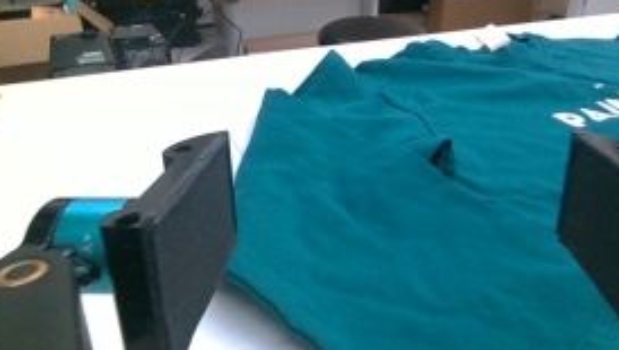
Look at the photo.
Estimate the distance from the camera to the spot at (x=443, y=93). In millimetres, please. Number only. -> 345
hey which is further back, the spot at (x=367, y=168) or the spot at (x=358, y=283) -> spot at (x=367, y=168)
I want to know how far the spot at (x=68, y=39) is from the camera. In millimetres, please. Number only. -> 1565
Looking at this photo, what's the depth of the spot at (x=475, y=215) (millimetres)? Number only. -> 214
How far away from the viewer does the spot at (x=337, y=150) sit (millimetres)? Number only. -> 261
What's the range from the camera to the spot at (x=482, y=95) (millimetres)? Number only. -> 342
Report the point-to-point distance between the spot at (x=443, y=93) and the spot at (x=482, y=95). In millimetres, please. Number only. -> 28
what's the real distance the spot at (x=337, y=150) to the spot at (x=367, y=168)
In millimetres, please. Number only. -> 24
